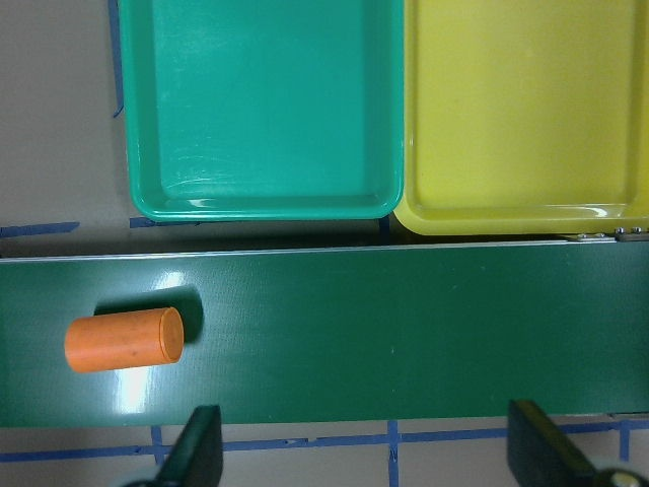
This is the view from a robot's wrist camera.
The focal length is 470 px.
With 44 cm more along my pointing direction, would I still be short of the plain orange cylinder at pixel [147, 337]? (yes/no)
No.

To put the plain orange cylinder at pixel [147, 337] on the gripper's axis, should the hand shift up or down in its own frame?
Down.

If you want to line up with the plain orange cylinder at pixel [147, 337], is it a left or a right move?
Left.

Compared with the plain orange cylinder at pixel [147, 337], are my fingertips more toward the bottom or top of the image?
Bottom.

